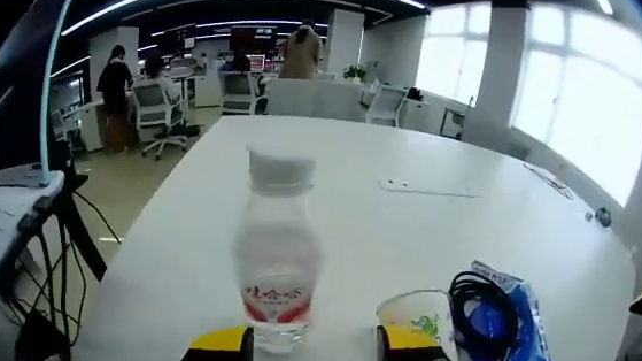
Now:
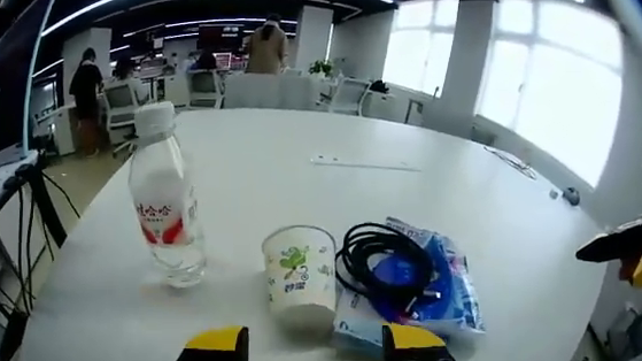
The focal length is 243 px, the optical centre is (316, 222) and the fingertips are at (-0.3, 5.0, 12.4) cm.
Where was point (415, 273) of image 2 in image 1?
[501, 319]
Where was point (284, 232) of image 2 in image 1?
[410, 297]
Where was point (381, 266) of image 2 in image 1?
[475, 314]
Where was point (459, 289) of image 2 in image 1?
[537, 335]
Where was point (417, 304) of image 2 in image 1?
[509, 354]
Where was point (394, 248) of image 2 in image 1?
[482, 295]
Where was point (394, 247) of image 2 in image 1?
[483, 294]
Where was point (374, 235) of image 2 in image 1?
[470, 283]
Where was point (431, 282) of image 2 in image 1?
[517, 331]
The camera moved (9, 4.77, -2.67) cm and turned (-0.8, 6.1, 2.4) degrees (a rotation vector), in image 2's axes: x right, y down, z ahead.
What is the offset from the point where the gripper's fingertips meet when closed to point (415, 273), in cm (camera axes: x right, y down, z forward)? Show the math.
Match in image 1: (501, 319)
Lens distortion: too large to triangulate
Depth by eye ≈ 25.0 cm
Right of the camera ≈ 11.0 cm
Down from the camera ≈ 5.6 cm
From the fingertips = (right, down, depth) - fingertips = (11.0, 5.6, 25.0) - (-0.3, 5.0, 12.4) = (11.3, 0.6, 12.6) cm
Between the fingers? no
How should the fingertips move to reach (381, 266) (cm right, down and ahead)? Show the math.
Match in image 1: (475, 314)
Lens distortion: too large to triangulate
Depth by eye ≈ 27.0 cm
Right of the camera ≈ 7.6 cm
Down from the camera ≈ 5.1 cm
From the fingertips = (right, down, depth) - fingertips = (7.6, 5.1, 27.0) - (-0.3, 5.0, 12.4) = (7.9, 0.1, 14.6) cm
Between the fingers? no
